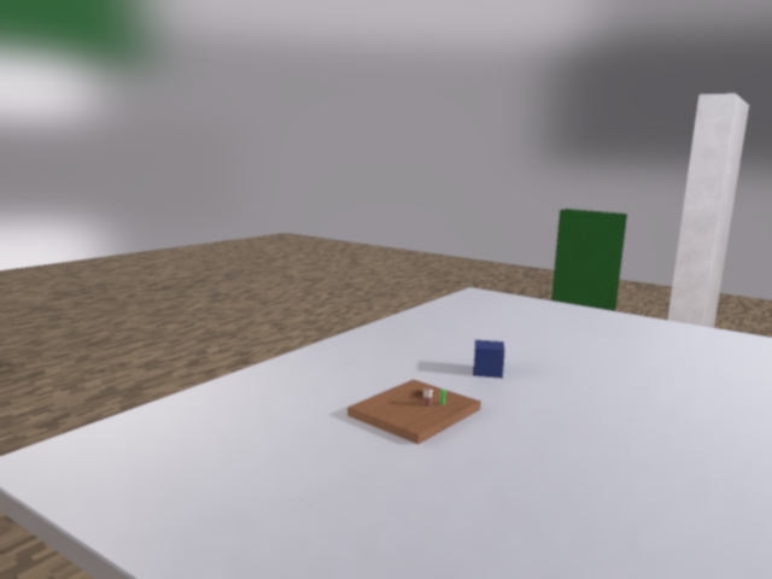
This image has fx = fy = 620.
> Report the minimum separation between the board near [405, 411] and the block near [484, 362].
4 inches
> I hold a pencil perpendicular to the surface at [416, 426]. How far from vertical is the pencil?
1°
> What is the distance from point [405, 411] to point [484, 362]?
9 inches
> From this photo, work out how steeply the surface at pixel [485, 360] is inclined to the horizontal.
90°
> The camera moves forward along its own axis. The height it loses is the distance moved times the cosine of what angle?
77°
